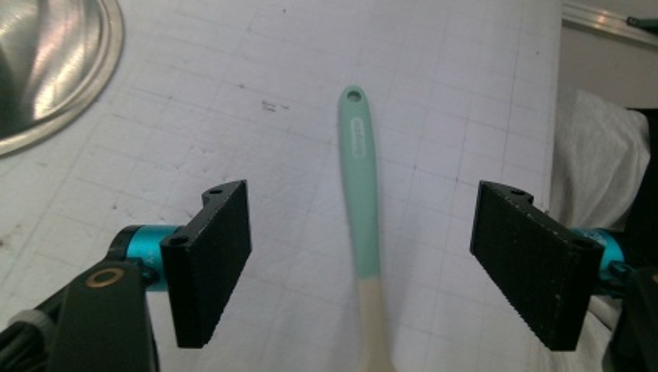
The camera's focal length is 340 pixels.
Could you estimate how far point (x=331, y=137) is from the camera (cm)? 18.7 cm
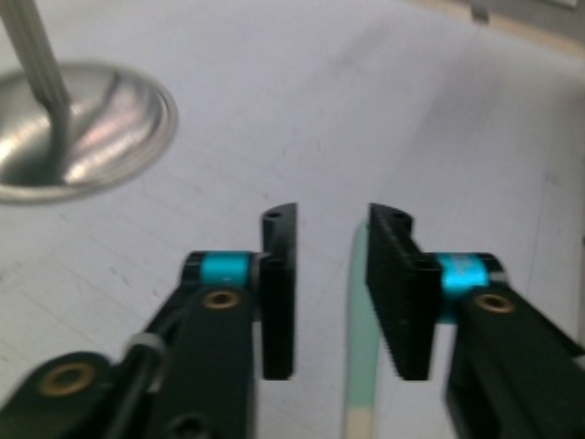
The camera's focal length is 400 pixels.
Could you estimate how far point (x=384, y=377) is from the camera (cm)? 17.9 cm
